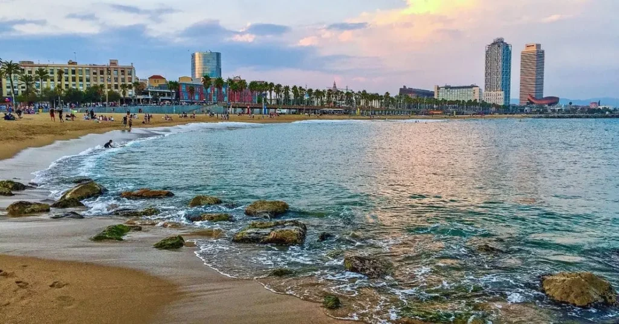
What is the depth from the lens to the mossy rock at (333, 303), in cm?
686.7
